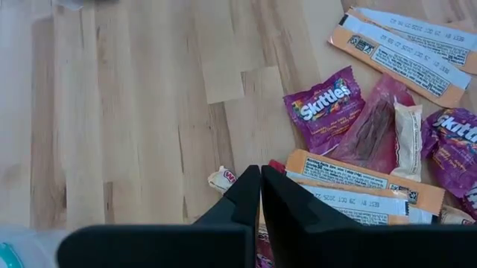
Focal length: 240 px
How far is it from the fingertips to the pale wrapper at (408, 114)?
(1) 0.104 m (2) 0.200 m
(2) 0.200 m
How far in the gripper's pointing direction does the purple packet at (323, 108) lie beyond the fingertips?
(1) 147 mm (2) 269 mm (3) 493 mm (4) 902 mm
(1) 147 mm
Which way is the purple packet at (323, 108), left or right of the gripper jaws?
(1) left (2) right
(2) right
